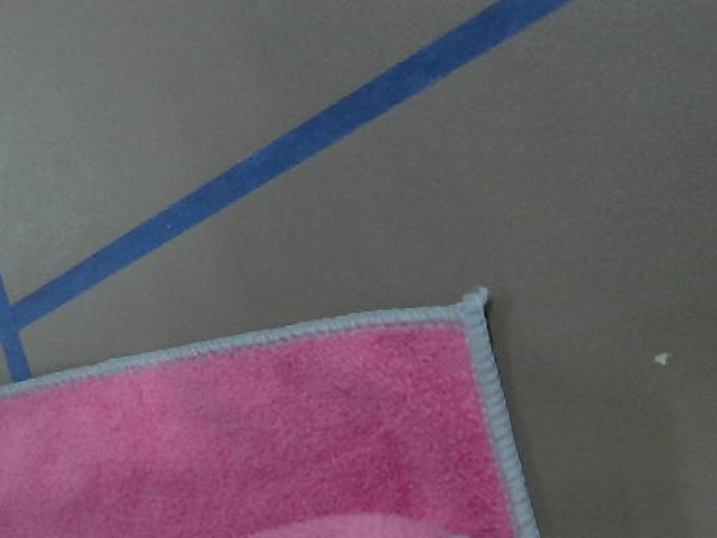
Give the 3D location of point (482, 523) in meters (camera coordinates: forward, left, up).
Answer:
(0.191, -0.032, -0.066)

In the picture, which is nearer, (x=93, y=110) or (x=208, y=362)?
(x=208, y=362)

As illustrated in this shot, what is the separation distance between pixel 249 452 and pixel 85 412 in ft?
0.221

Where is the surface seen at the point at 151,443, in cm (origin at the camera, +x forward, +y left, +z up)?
(23.7, 6.8, -5.7)

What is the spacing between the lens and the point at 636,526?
178 mm

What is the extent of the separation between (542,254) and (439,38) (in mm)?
65

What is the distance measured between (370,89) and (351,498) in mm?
116

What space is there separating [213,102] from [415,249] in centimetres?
8.3

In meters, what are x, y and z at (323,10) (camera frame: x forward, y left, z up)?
(0.210, 0.010, 0.076)

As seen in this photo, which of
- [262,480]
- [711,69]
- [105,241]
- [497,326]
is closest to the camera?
[711,69]

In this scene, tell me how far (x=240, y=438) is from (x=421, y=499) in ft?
0.196

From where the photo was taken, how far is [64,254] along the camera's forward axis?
0.256m

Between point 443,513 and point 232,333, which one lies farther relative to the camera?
point 232,333

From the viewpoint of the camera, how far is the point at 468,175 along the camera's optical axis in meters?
0.193

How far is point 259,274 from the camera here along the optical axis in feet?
0.728

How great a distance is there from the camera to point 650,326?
0.175 meters

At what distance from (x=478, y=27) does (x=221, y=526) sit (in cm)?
16.7

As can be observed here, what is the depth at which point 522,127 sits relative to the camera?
0.186 metres

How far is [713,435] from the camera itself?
0.170 metres

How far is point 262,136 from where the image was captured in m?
0.220

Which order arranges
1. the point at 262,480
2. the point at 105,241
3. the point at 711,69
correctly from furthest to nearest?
the point at 105,241
the point at 262,480
the point at 711,69

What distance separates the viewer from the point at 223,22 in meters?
0.225
